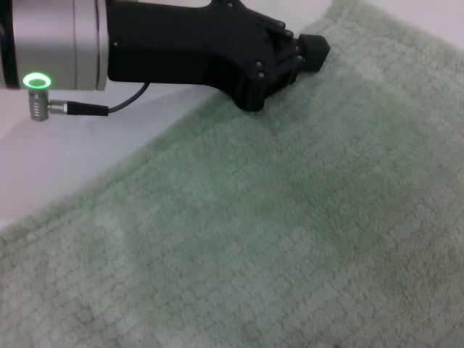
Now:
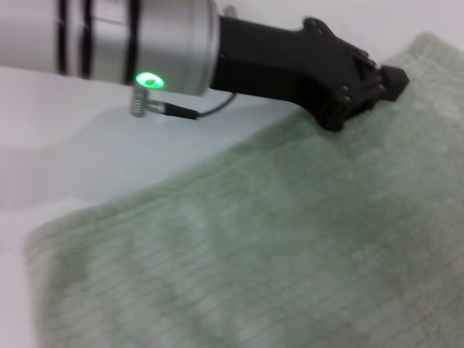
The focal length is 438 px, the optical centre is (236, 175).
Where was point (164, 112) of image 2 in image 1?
[67, 111]
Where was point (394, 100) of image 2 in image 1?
[317, 69]
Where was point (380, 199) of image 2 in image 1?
[306, 178]
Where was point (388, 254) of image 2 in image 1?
[318, 237]
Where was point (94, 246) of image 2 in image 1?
[5, 273]
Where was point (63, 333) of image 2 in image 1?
out of view
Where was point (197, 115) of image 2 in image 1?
[109, 111]
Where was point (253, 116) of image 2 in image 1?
[170, 106]
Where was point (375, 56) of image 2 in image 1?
[293, 25]
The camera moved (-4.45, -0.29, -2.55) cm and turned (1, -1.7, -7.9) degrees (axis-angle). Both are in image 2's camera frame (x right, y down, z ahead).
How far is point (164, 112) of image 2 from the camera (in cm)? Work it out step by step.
In image 1: (67, 111)
Lens distortion: small
Without the rotation = (67, 111) rotated by (-1, 1.7, 7.9) degrees = (92, 98)
Shift in x = 92 − 164 = -72 px
Pixels from centre = 92 − 236 = -144 px
Depth = (focal length × move right − pixels from centre × move ahead) / shift = (438 × (-4.45) − (-144) × (-2.55)) / (-72) = (-1949.1 − 367.2) / (-72) = -2316.3 / (-72) = 32.2 cm
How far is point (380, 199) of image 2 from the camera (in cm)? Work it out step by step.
In image 1: (306, 178)
Lens distortion: small
Without the rotation = (306, 178) rotated by (-1, 1.7, 7.9) degrees = (318, 196)
Shift in x = 318 − 380 = -62 px
Pixels from centre = 318 − 236 = 82 px
Depth = (focal length × move right − pixels from centre × move ahead) / shift = (438 × (-4.45) − 82 × (-2.55)) / (-62) = (-1949.1 − (-209.1)) / (-62) = -1740 / (-62) = 28.1 cm
